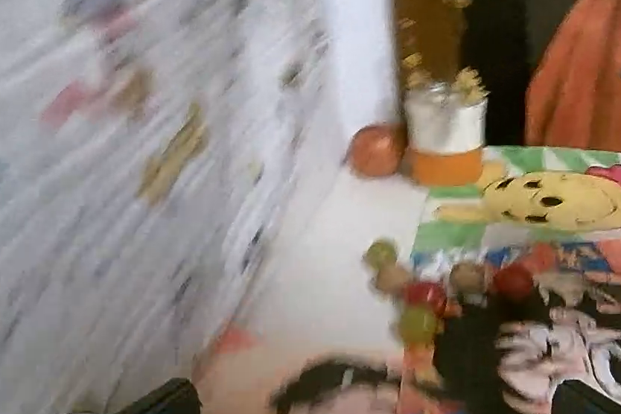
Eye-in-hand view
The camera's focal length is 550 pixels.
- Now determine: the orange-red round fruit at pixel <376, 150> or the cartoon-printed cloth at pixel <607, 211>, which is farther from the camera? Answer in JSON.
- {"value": "orange-red round fruit"}
